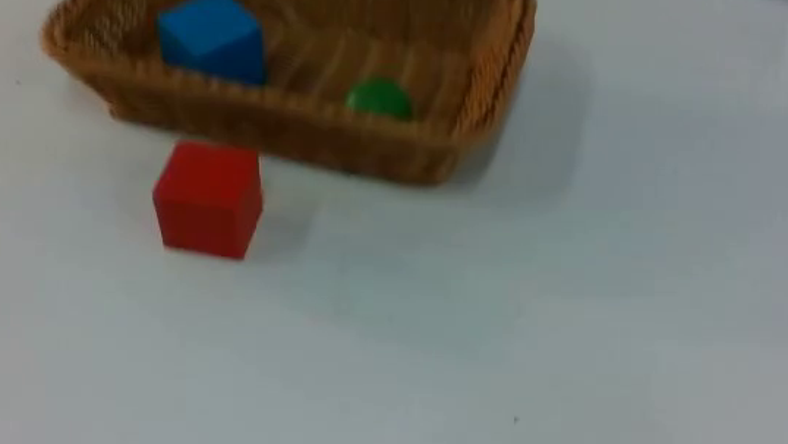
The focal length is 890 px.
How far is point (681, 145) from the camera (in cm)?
59.7
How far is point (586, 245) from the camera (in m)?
0.541
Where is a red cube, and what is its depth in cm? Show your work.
Position in the image: (207, 198)
Opposite edges: (200, 253), (215, 145)
Apparent size = sqrt((215 - 200)**2 + (253 - 145)**2) = 109 px
True size ~ 6.3 cm
Depth = focal length * true size / apparent size = 890 * 6.3 / 109 = 51.4 cm
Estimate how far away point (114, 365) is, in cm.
48.4
